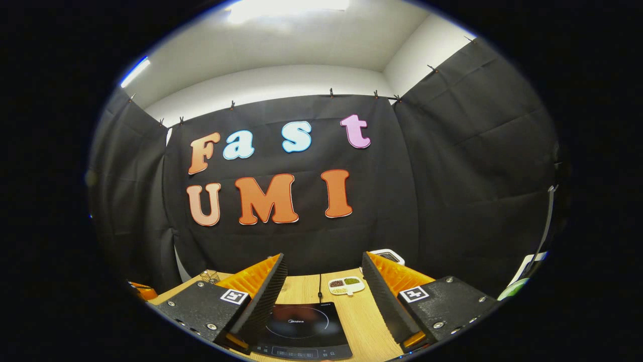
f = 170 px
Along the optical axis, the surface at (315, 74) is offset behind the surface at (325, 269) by 92.5 cm.
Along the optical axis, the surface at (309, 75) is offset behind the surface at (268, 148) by 78.2 cm.
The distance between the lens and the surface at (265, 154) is 89.3 cm.
